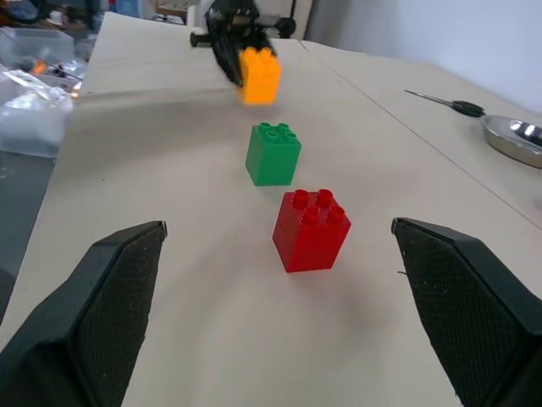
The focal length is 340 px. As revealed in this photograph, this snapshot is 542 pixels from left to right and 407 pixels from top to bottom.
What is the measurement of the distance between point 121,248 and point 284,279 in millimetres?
140

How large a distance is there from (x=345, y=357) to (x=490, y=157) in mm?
373

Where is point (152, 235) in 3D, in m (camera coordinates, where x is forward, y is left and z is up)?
(0.092, 0.031, -0.009)

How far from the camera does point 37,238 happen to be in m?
0.186

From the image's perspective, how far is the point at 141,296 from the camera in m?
0.082

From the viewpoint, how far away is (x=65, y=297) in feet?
0.198

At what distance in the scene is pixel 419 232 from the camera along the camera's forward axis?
9.0 centimetres

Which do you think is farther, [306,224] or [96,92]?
[96,92]

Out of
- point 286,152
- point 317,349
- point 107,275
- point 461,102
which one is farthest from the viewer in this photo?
point 461,102

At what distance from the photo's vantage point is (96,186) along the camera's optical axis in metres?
0.232

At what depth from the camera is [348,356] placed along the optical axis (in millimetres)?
167

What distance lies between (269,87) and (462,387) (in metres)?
0.308

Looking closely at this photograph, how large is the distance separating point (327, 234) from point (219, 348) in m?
0.081

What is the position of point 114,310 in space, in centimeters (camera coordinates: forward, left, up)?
(6.7, 3.1, -2.2)

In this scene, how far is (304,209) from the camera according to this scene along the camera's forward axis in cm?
18.4

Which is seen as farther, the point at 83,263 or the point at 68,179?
the point at 68,179

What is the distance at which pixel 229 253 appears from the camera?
208 mm

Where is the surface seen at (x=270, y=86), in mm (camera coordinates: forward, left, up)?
(332, -4, 116)

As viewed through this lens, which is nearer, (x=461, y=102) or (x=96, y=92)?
(x=96, y=92)

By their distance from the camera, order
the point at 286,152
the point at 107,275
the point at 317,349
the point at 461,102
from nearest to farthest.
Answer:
1. the point at 107,275
2. the point at 317,349
3. the point at 286,152
4. the point at 461,102

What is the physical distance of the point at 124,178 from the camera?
246 mm

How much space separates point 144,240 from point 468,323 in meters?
0.077

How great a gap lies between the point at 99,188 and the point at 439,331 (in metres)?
0.223
